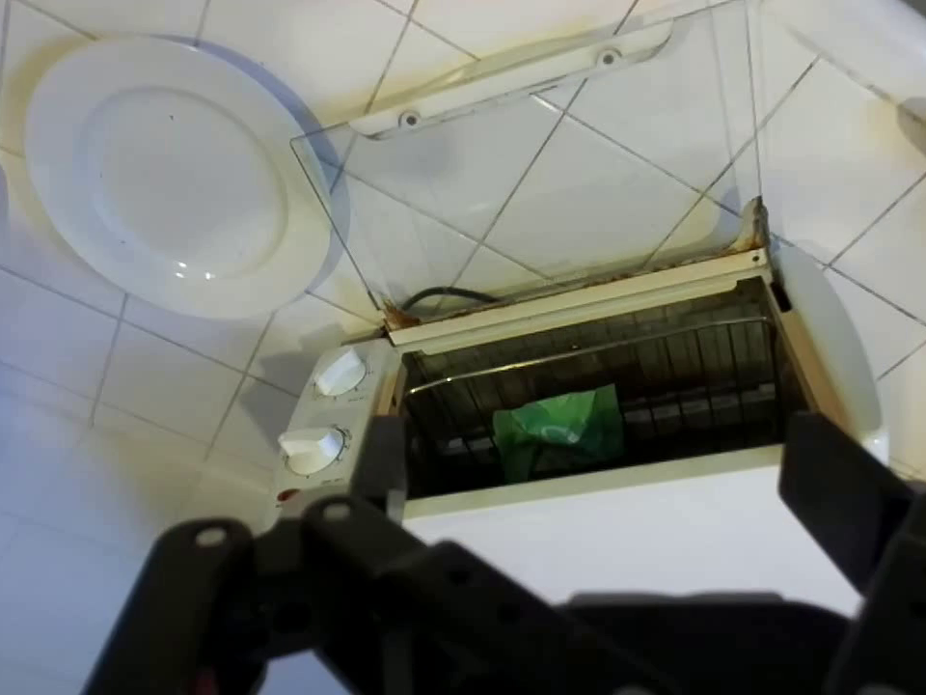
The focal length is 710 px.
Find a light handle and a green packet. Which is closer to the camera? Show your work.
Light handle: pixel (507, 82), depth ≈ 40.8 cm
Green packet: pixel (559, 430), depth ≈ 49.9 cm
Depths: 40.8 < 49.9
Answer: light handle
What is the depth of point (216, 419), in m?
0.664
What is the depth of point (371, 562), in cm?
10.1
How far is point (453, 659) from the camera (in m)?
0.085
